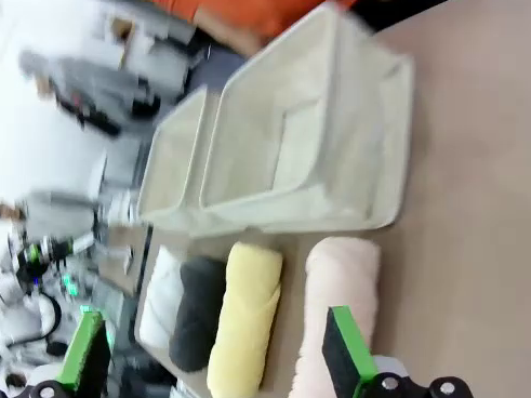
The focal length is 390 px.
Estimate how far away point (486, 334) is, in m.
0.273
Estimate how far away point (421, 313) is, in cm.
34.1
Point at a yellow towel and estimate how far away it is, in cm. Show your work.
Location: (254, 266)
Opposite edges: (220, 320), (270, 330)
Size in the image = sqrt((270 - 220)^2 + (330 - 320)^2) = 51 px
Real size ≈ 7.1 cm
Depth = focal length * real size / size in the image = 390 * 7.1 / 51 = 54.3 cm
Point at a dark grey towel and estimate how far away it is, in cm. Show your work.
Location: (203, 275)
Opposite edges: (189, 371), (206, 257)
Size in the image = sqrt((206 - 189)^2 + (371 - 257)^2) = 115 px
Real size ≈ 20.5 cm
Depth = focal length * real size / size in the image = 390 * 20.5 / 115 = 69.5 cm
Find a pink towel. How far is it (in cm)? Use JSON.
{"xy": [343, 264], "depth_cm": 37.1}
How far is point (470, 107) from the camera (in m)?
0.334
